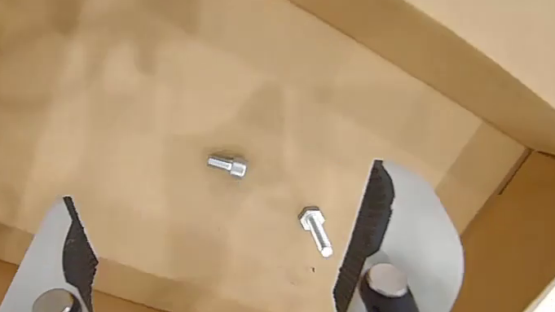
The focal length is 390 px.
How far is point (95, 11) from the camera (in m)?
0.186
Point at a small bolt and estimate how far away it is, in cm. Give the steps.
Location: (233, 164)
Opposite edges: (208, 157), (246, 170)
Size in pixels = √((246 - 208)² + (170 - 157)²) = 40 px
Real size ≈ 2.3 cm
Distance from the camera = focal length × real size / size in pixels = 390 × 2.3 / 40 = 22.4 cm
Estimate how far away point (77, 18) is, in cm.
18.6
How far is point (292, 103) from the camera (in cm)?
21.3
